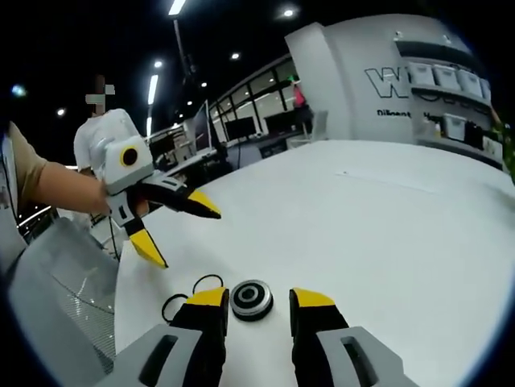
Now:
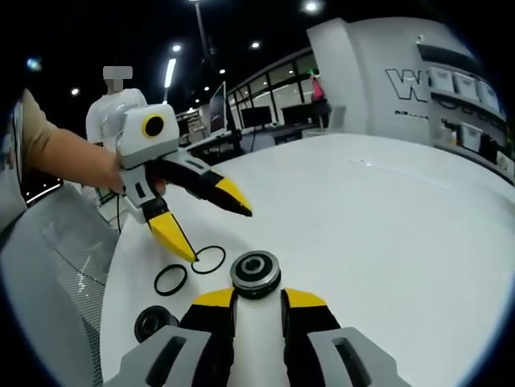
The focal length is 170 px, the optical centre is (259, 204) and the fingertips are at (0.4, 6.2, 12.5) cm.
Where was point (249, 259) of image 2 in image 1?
[245, 288]
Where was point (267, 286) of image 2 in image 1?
[262, 311]
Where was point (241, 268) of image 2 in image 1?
[238, 297]
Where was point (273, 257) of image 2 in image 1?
[265, 285]
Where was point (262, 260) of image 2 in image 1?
[256, 289]
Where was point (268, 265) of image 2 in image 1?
[261, 293]
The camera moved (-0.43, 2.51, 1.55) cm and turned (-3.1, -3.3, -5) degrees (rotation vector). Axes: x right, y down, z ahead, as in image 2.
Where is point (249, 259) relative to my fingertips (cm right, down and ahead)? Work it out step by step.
Match in image 1: (245, 288)
Lens distortion: too large to triangulate
Estimated depth ≈ 14.0 cm
Right of the camera = (x − centre x) × depth / focal length = (249 − 259) × 14.0 / 170 = -0.8 cm
Down from the camera = (y − centre y) × depth / focal length = (259 − 204) × 14.0 / 170 = 4.5 cm
From the fingertips = (right, down, depth) − fingertips = (-0.8, 4.5, 14.0) − (0.4, 6.2, 12.5) = (-1.2, -1.7, 1.5) cm
Between the fingers? maybe
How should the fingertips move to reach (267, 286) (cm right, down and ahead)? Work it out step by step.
Match in image 1: (262, 311)
Lens distortion: too large to triangulate
Estimated depth ≈ 12.2 cm
Right of the camera ≈ 0.7 cm
Down from the camera ≈ 6.4 cm
From the fingertips = (right, down, depth) − fingertips = (0.7, 6.4, 12.2) − (0.4, 6.2, 12.5) = (0.3, 0.2, -0.3) cm
Between the fingers? yes
